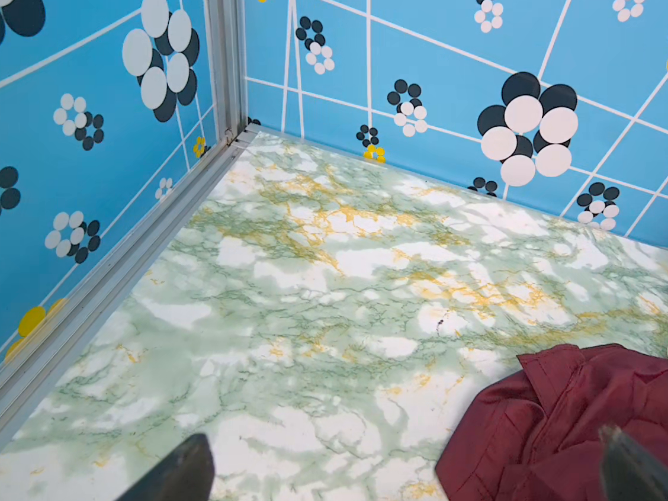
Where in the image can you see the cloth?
(580,450)

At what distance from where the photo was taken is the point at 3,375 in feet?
1.383

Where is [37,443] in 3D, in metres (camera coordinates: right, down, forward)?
(-0.215, 0.133, 0.348)

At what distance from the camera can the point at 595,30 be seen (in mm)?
454

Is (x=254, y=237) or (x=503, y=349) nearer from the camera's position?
(x=503, y=349)

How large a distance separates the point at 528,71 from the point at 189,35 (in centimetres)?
45.3

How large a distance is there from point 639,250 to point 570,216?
11.7 cm

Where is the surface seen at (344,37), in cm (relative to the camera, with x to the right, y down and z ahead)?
(1.8, -28.3, 55.2)

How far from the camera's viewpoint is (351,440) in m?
0.363

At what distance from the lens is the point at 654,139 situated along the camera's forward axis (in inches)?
20.35

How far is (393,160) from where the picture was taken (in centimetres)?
65.6

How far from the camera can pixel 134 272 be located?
456 millimetres

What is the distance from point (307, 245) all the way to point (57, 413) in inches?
10.33

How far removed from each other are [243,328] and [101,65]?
0.911 feet

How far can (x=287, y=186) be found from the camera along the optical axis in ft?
1.863

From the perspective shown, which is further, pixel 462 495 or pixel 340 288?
pixel 340 288

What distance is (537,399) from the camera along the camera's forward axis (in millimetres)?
363

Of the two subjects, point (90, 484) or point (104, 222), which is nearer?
point (90, 484)
